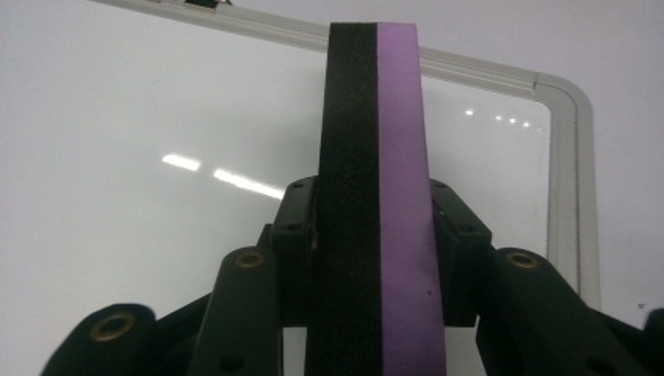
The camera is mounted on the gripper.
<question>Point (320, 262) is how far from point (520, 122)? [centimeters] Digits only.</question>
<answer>12.3</answer>
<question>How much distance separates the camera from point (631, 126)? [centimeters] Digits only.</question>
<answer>16.4</answer>
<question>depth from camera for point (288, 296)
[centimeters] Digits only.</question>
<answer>7.3</answer>
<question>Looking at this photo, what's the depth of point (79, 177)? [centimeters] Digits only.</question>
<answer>14.0</answer>
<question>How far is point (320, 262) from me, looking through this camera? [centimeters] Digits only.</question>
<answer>7.9</answer>
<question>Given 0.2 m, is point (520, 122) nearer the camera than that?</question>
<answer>yes</answer>
